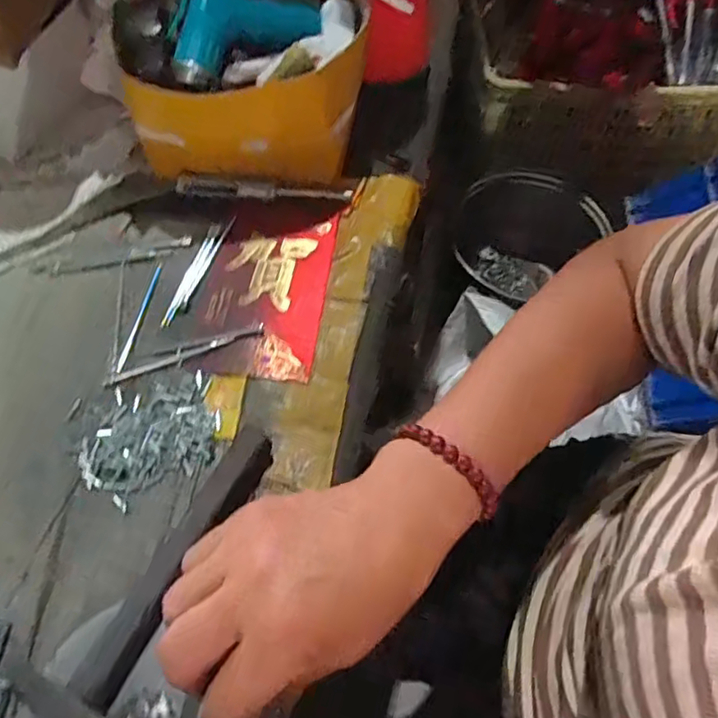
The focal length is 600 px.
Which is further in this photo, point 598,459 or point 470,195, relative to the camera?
point 470,195

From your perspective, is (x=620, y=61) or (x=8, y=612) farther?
(x=620, y=61)

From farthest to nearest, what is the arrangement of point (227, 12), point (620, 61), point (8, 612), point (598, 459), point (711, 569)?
point (620, 61) > point (598, 459) > point (227, 12) > point (8, 612) > point (711, 569)

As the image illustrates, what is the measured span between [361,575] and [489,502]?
7.7 centimetres

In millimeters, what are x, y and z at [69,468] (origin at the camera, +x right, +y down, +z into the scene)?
(-180, 68, 372)

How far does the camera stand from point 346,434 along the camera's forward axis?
38.0cm

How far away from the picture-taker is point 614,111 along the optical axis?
3.748ft

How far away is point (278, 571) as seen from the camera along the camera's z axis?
0.256 m

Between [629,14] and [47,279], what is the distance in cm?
102.1

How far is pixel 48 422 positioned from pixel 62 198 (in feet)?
0.657

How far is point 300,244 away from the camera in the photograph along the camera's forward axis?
0.447 meters

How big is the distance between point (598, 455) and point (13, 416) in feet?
1.406

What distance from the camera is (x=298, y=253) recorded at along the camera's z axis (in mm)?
446

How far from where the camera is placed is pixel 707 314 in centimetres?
29.2

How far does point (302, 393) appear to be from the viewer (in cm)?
38.5

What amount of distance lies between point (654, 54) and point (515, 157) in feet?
1.044

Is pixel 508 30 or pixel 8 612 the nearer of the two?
pixel 8 612

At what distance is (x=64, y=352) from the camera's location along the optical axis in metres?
0.414

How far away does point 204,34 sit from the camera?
41.7 centimetres

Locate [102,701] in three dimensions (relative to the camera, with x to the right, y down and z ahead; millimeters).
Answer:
(-122, 163, 285)

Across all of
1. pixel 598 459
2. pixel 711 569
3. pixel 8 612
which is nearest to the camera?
pixel 711 569

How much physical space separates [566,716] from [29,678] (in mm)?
299

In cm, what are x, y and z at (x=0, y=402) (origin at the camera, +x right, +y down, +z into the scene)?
(-23.6, 2.9, 39.4)
